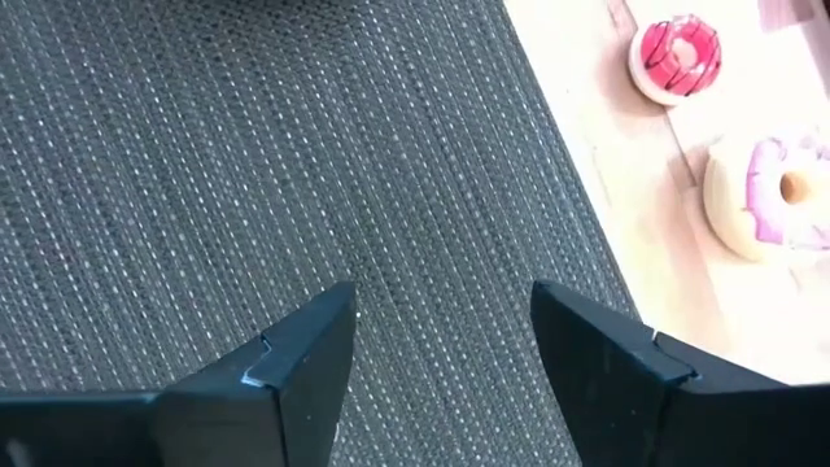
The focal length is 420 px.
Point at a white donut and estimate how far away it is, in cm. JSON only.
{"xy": [768, 173], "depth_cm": 21.6}
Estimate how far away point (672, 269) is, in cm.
23.6
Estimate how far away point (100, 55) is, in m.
0.198
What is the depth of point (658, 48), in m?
0.222
